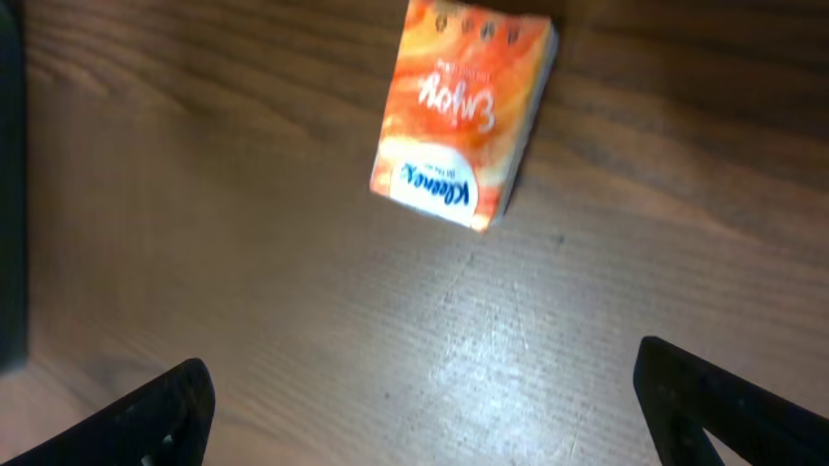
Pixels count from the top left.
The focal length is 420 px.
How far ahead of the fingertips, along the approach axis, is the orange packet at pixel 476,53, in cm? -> 8.1cm
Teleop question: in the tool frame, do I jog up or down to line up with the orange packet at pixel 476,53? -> up
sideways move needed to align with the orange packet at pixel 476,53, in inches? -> 0.8in to the right
